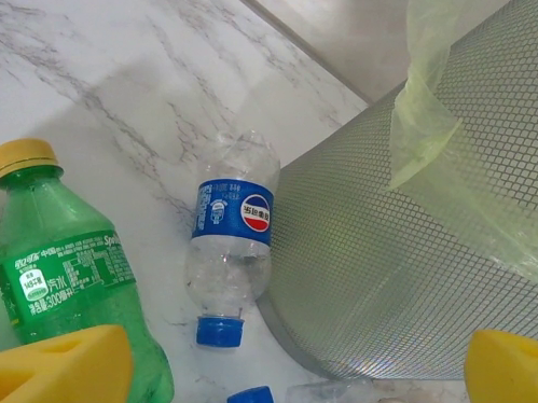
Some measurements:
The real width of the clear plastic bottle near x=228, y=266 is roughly 5.3 cm.
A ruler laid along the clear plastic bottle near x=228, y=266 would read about 14.9 cm.
